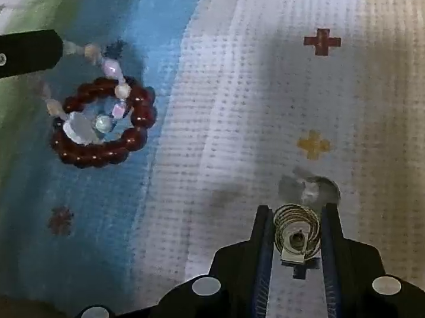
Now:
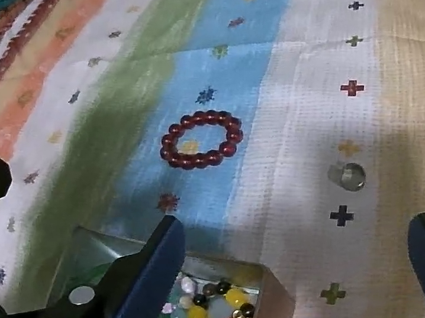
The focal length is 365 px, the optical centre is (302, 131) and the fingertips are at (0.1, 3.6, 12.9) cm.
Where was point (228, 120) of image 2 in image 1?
[136, 91]
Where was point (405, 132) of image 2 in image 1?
[402, 120]
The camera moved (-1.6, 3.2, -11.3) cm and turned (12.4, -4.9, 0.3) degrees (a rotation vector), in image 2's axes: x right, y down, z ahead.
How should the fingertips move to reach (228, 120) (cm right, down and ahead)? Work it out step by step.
In image 1: (136, 91)
Lens distortion: too large to triangulate
Estimated depth ≈ 32.4 cm
Right of the camera = (x - centre x) * depth / focal length = (228 - 302) * 32.4 / 365 = -6.6 cm
Down from the camera = (y - centre y) * depth / focal length = (120 - 131) * 32.4 / 365 = -1.0 cm
From the fingertips = (right, down, depth) - fingertips = (-6.6, -1.0, 32.4) - (0.1, 3.6, 12.9) = (-6.7, -4.6, 19.5) cm
Is that point where the fingertips would close? no
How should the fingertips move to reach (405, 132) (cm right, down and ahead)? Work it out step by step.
In image 1: (402, 120)
Lens distortion: small
With the camera's turn undone = (402, 120) rotated by (-12.4, 4.9, -0.3) degrees = (439, 200)
Parallax in y = 200 - 132 = 68 px
Pixels from centre = 200 - 131 = 69 px
Depth = (focal length * move down - pixels from centre * move ahead) / parallax = (365 * 3.2 - 69 * (-11.3)) / 68 = (1168 - (-779.7)) / 68 = 1947.7 / 68 = 28.6 cm
Right of the camera ≈ 8.3 cm
Down from the camera ≈ 0.0 cm
From the fingertips = (right, down, depth) - fingertips = (8.3, 0.0, 28.6) - (0.1, 3.6, 12.9) = (8.2, -3.6, 15.7) cm
Is that point where the fingertips would close? no
